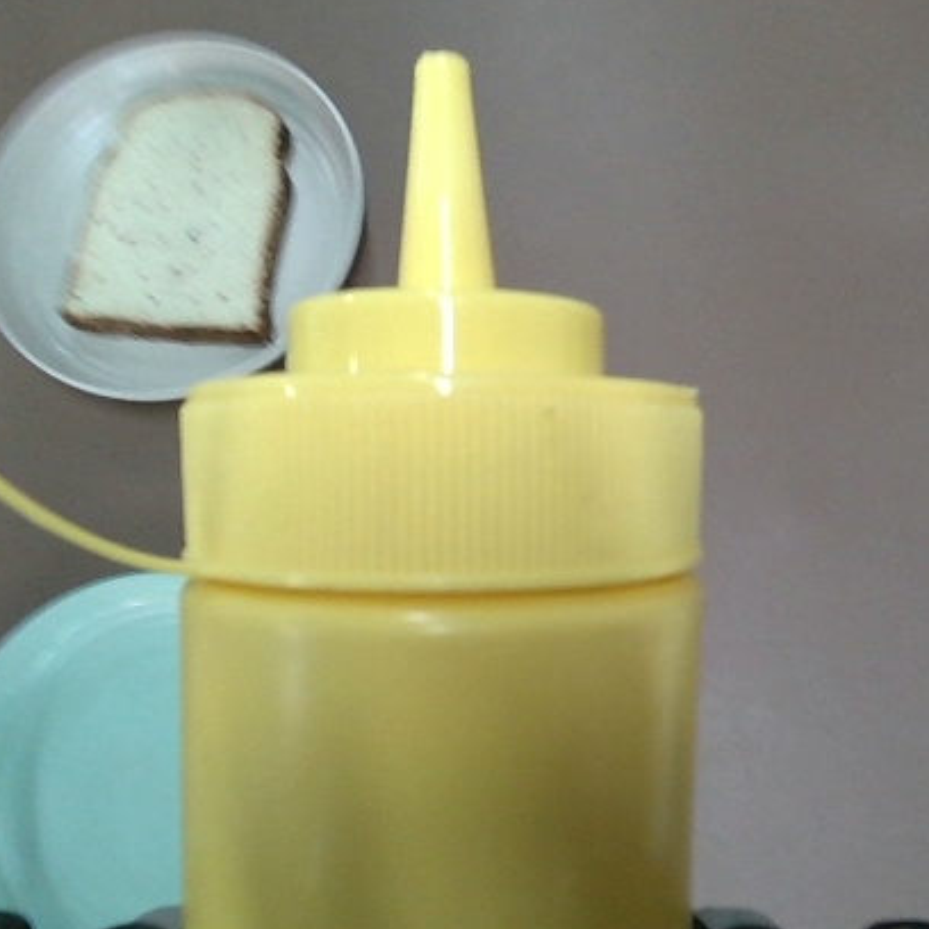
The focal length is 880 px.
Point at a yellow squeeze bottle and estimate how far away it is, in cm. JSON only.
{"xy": [440, 613], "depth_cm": 7.9}
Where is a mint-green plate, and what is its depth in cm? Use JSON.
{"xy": [51, 811], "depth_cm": 39.8}
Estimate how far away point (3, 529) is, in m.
0.43
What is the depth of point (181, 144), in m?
0.45
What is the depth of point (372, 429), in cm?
7.8
